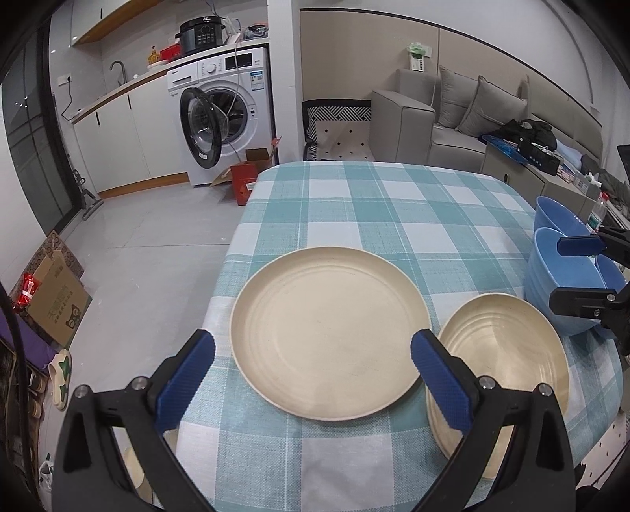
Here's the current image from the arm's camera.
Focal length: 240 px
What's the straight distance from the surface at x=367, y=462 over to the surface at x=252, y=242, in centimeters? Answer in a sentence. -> Going straight from the surface at x=367, y=462 to the surface at x=252, y=242 covers 31.0 cm.
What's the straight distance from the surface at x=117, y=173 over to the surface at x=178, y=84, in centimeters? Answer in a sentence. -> Going straight from the surface at x=117, y=173 to the surface at x=178, y=84 covers 103.0 cm.
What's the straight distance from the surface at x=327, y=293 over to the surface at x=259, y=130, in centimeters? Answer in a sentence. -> Going straight from the surface at x=327, y=293 to the surface at x=259, y=130 covers 127.7 cm.
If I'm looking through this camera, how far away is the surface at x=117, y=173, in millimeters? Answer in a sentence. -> Seen from the camera, the surface at x=117, y=173 lies at a depth of 1427 mm.
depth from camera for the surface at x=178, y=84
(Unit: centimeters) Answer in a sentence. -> The depth of the surface at x=178, y=84 is 94.2 cm.
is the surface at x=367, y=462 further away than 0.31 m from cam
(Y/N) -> N.
